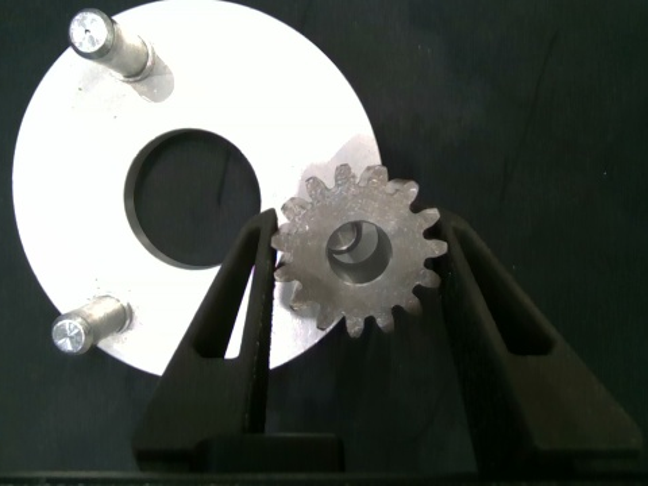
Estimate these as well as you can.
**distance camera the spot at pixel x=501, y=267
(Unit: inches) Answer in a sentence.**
Along the camera's viewing axis, the spot at pixel x=501, y=267 is 3.8in out.

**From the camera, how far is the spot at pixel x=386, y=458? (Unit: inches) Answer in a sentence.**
The distance from the camera to the spot at pixel x=386, y=458 is 6.9in.

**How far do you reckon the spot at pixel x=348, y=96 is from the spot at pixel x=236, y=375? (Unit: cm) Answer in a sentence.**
As the crow flies, the spot at pixel x=348, y=96 to the spot at pixel x=236, y=375 is 10.8cm.

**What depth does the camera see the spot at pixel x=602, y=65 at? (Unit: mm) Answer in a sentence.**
Seen from the camera, the spot at pixel x=602, y=65 lies at a depth of 151mm.

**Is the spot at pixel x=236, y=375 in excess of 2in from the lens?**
Yes

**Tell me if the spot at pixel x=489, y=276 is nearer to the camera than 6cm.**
No

